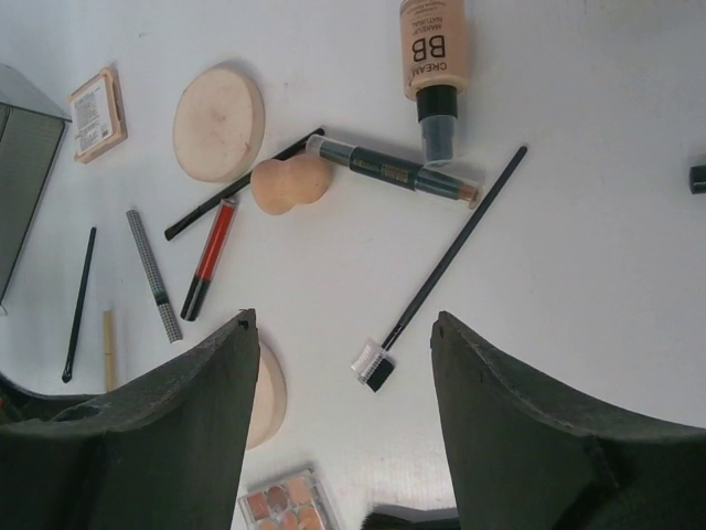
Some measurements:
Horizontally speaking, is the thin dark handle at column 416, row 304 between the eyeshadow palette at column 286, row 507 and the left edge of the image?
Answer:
no
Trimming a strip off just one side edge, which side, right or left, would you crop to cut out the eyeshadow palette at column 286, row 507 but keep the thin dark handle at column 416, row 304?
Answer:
left
